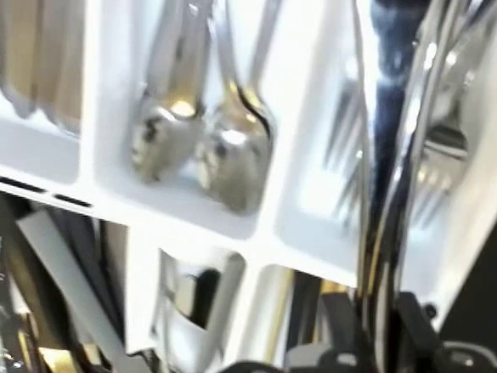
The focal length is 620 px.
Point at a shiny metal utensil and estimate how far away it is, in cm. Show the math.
Location: (168, 124)
Endpoints: (147, 72), (205, 81)
Size in the image = √((205 - 147)² + (81 - 72)²) = 59 px
Real size ≈ 3.0 cm
Depth = focal length · real size / size in the image = 620 · 3.0 / 59 = 31.5 cm
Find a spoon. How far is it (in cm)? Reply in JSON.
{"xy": [236, 144], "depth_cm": 30.4}
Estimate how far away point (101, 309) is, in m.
0.370
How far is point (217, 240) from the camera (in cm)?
31.4
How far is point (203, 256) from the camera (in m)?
0.352
